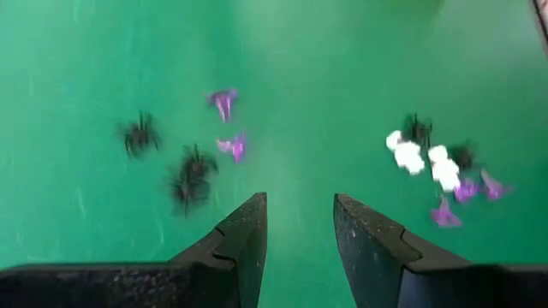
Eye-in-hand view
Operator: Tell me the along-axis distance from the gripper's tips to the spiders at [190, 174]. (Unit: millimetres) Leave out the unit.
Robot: 83
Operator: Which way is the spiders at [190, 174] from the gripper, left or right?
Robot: left
